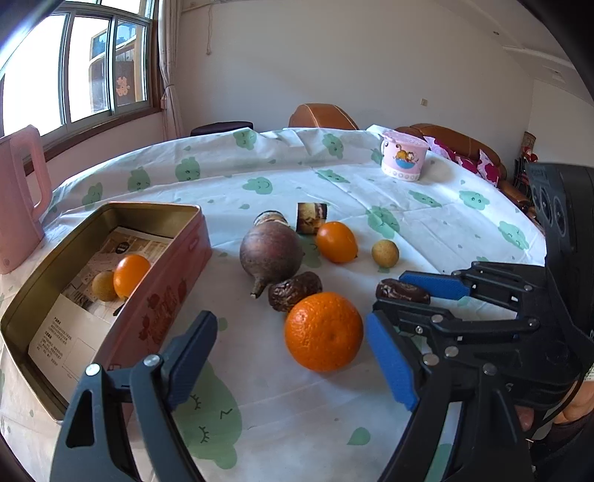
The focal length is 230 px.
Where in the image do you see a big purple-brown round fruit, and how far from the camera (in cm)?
(271,256), 15.4 cm

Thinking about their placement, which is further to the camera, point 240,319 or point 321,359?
point 240,319

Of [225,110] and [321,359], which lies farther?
[225,110]

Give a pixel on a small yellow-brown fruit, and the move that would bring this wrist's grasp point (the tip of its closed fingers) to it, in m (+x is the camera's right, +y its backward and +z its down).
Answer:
(103,286), offset (-0.155, -0.009, -0.008)

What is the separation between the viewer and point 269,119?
2.14 metres

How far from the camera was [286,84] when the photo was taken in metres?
1.89

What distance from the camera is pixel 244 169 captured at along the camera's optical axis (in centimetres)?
36.9

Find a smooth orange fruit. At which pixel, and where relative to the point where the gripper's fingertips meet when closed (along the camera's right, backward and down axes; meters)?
(335, 240), offset (0.039, -0.062, -0.046)

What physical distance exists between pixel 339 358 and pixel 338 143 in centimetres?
43.1

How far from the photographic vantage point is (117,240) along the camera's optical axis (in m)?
0.21

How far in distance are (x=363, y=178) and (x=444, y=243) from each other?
193mm

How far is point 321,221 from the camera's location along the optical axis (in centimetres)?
22.2

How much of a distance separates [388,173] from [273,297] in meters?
0.39

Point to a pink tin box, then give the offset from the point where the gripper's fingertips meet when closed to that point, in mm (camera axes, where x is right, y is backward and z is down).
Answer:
[166,289], offset (-85, -8, -10)

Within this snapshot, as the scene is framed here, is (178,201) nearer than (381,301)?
No

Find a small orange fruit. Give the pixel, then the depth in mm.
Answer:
[131, 274], 143 mm

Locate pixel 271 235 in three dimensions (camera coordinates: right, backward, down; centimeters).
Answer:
(-1.3, -15.7, -1.3)

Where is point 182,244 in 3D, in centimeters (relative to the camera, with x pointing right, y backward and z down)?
(-8.0, -15.5, -0.7)

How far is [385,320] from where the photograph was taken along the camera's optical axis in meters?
0.10

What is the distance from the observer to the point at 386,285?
149 mm

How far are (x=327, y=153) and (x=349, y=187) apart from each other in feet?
0.41

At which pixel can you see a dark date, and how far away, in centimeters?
(295, 290), 14.0 centimeters

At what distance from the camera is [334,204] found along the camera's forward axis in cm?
28.1
